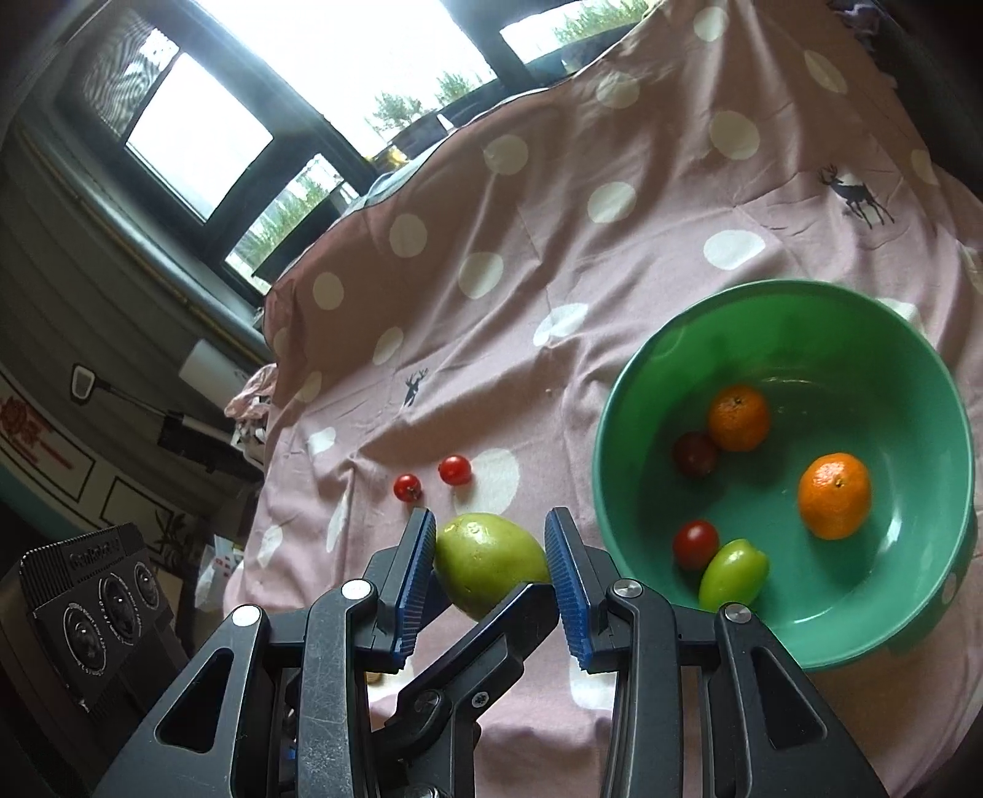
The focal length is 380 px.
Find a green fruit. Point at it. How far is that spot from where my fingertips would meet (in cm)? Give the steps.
Where the fingertips would meet: at (493, 525), depth ≈ 12.9 cm
Green fruit: at (483, 555), depth ≈ 11.5 cm
Ahead = object depth - fingertip depth = 11.5 - 12.9 = -1.4 cm
Right of the fingertips ≈ -0.3 cm
Down from the fingertips ≈ 0.6 cm
Total distance = √(ahead² + right² + down²) = √((-1.4)² + (-0.3)² + 0.6²) = 1.6 cm
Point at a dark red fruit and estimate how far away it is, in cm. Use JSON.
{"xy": [694, 453], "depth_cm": 20.4}
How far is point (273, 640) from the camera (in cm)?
6.0
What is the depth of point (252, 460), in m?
0.742
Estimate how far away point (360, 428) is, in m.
0.491
